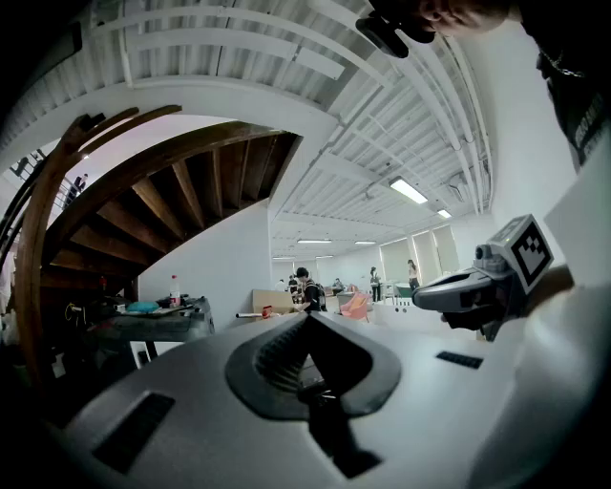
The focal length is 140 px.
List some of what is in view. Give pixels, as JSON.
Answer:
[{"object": "wooden staircase", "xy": [143, 190]}, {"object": "dark table", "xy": [158, 321]}]

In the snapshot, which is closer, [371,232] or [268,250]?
[268,250]

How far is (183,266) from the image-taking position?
4.829 feet

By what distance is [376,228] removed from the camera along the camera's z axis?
4799mm

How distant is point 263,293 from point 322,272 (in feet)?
19.39

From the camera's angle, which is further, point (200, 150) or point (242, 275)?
point (242, 275)

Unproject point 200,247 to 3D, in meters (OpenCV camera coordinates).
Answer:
(-1.363, 0.062, 1.630)

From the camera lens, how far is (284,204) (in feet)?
7.52

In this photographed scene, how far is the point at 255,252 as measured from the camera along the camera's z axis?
6.713 feet

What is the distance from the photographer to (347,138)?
137.7cm

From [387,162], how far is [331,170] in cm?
90.4

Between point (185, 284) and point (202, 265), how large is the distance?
0.32m

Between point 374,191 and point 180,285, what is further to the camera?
point 374,191

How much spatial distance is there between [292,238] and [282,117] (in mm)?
4325

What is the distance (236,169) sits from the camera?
3.937 ft

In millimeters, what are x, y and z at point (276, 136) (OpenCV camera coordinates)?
(-246, -923, 1060)

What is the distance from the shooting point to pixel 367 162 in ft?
5.80

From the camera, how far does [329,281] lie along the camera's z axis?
7195 millimetres
